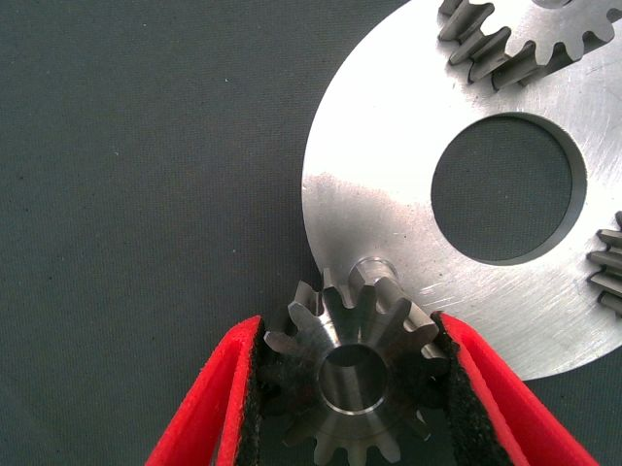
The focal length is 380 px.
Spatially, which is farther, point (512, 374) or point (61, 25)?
point (61, 25)

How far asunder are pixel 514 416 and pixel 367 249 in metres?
0.07

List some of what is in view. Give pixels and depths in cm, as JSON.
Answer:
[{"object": "small steel planetary gear", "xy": [352, 374], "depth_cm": 8.6}, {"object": "round silver carrier disc", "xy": [389, 184], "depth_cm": 12.4}]

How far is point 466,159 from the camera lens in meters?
0.13

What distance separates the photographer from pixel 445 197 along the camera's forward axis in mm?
131

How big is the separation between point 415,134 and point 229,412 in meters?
0.10

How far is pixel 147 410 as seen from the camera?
0.15 m

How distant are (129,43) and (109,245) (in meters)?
0.07

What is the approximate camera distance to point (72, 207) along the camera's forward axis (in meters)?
0.14

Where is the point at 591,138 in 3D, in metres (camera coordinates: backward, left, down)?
(-0.119, -0.089, -0.033)

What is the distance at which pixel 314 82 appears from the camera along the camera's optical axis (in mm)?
127

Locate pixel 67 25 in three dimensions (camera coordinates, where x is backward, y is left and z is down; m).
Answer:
(-0.128, 0.085, -0.074)

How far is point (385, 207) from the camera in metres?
0.13

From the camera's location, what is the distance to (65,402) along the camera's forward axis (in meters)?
0.15

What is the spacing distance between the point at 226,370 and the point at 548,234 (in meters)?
0.12

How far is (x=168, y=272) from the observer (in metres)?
0.14

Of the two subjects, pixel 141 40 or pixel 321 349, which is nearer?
pixel 321 349

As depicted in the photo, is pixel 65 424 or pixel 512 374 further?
pixel 65 424
